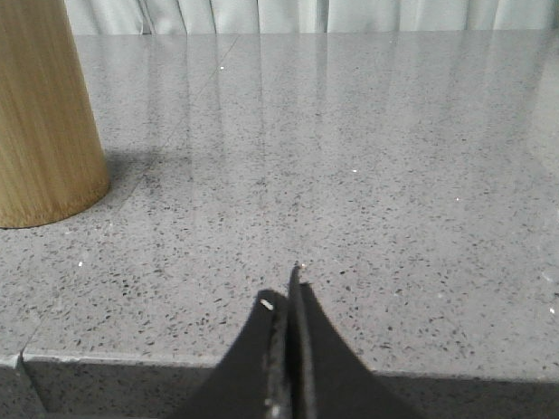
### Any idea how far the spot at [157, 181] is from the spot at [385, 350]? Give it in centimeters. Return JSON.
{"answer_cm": 19.4}

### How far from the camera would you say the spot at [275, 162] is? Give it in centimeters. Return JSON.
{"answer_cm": 32.8}

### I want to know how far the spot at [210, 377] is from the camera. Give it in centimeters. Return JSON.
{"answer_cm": 7.6}

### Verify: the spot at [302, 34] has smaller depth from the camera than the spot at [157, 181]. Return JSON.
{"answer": false}

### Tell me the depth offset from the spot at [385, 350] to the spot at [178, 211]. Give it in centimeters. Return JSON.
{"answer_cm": 9.2}

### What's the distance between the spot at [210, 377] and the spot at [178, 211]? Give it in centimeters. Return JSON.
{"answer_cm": 20.6}

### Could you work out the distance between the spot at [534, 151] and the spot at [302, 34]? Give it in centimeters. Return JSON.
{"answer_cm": 46.5}

